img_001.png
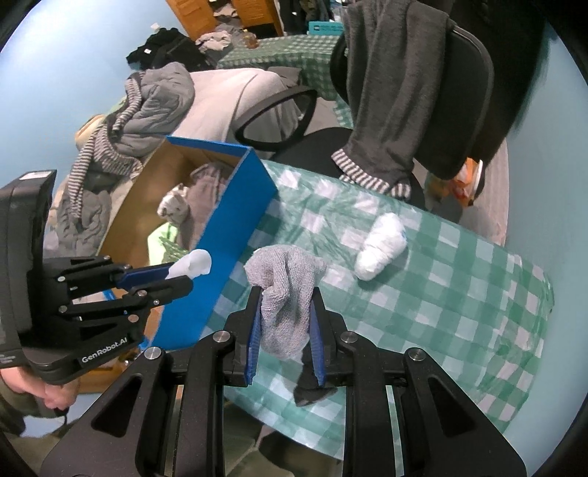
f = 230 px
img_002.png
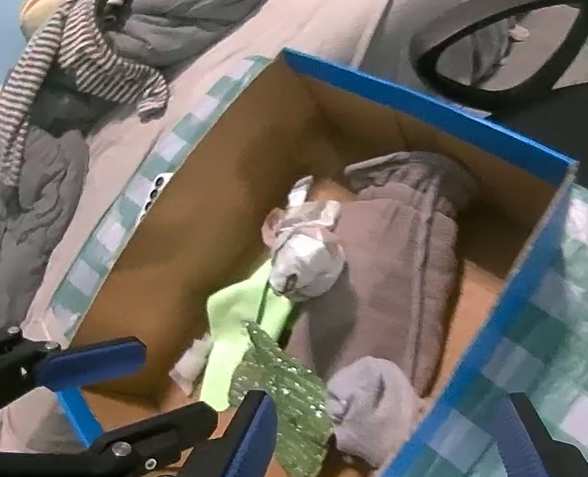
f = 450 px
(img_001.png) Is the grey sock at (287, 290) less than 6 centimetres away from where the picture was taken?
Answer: No
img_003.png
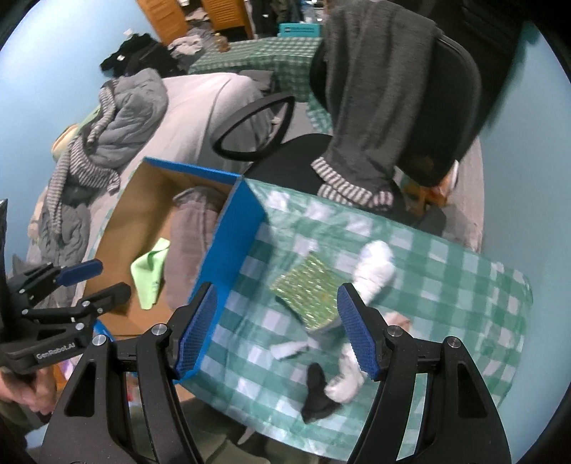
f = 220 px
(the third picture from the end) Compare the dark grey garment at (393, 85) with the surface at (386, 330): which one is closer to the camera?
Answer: surface at (386, 330)
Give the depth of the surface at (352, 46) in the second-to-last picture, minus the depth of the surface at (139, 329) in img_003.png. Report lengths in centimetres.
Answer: 54.8
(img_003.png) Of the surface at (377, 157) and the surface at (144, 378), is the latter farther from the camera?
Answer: No
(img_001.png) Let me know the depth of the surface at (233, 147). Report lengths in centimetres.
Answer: 29.5
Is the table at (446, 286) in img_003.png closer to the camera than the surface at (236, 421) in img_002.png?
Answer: No
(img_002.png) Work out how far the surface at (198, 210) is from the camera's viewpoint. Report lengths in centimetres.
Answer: 33.9
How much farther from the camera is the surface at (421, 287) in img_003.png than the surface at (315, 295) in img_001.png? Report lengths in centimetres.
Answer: 15.0
